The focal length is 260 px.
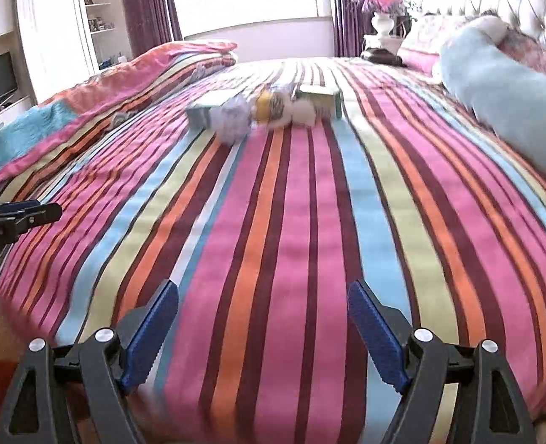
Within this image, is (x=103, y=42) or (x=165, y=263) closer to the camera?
(x=165, y=263)

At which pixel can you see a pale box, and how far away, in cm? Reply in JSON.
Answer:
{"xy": [321, 101], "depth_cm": 40.1}

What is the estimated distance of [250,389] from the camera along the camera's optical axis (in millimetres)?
135

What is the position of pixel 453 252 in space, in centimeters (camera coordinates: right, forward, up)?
(15.5, 18.4, -2.7)

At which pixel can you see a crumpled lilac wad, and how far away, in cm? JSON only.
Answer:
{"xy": [235, 120], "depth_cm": 35.8}

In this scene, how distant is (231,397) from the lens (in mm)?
133

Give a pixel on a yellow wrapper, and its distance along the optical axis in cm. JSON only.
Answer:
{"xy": [266, 105], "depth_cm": 38.3}

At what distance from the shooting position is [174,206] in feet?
0.917

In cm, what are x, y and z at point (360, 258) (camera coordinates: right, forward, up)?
(6.9, 19.7, -2.9)

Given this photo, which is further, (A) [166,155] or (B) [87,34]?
(B) [87,34]

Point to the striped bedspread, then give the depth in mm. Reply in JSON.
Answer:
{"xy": [281, 208], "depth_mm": 255}

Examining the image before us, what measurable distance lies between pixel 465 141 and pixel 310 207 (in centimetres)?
32.2

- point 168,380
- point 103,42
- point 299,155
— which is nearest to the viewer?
point 168,380

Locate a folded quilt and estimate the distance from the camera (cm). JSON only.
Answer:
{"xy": [125, 86], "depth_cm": 67.0}

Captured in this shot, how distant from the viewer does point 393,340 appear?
0.072 meters

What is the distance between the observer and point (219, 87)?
0.774 meters

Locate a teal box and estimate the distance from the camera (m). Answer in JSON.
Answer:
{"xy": [201, 113], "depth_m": 0.449}

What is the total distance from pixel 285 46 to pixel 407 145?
2.609 m

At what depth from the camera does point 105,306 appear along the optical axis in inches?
7.28

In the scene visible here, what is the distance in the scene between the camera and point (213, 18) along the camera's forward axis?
2.185m

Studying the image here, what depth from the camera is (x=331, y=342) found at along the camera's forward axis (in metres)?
0.150

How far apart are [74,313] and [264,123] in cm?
36.9

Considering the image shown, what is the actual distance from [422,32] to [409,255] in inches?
52.89
